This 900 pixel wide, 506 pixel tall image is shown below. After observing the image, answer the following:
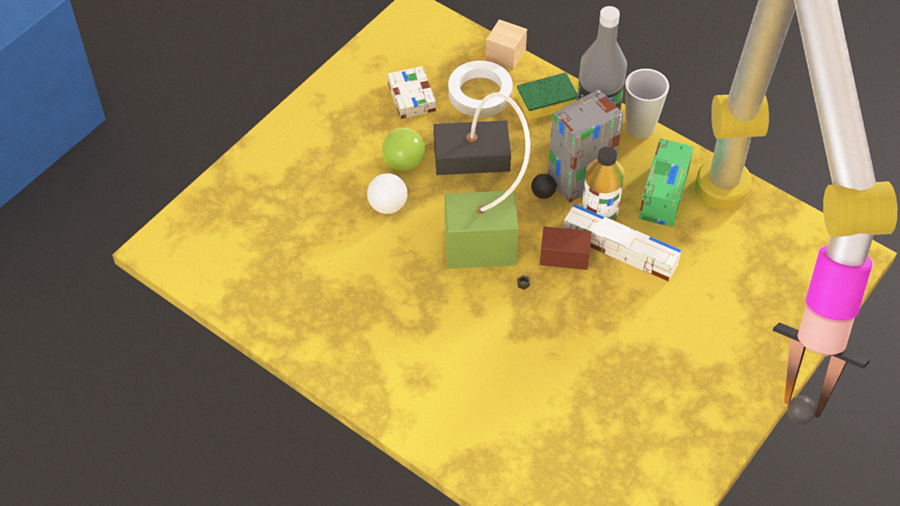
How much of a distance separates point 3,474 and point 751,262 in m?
1.632

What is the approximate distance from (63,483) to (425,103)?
1165 mm

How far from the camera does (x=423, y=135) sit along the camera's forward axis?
2.500m

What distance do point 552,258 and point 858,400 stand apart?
1.101 meters

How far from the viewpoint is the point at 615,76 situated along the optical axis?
2325 mm

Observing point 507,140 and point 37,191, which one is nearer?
point 507,140

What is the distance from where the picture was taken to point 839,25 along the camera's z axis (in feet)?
6.105

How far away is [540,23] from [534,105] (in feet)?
4.279

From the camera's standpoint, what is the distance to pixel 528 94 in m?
2.515

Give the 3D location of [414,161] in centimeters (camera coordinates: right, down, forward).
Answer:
(-6.0, -15.5, 241.6)

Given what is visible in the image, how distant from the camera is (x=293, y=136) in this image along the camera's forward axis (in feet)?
8.201

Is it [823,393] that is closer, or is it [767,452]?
[823,393]

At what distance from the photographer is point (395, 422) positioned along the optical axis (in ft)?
7.120

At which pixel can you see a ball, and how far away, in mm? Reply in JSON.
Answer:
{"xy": [801, 410], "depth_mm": 1996}

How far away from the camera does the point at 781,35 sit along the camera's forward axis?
2.050m

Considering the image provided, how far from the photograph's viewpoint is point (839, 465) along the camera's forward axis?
300.4 cm

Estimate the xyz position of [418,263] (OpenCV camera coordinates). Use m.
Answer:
(-0.052, 0.017, 2.342)

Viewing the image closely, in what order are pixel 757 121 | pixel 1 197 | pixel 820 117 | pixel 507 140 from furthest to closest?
1. pixel 1 197
2. pixel 507 140
3. pixel 757 121
4. pixel 820 117
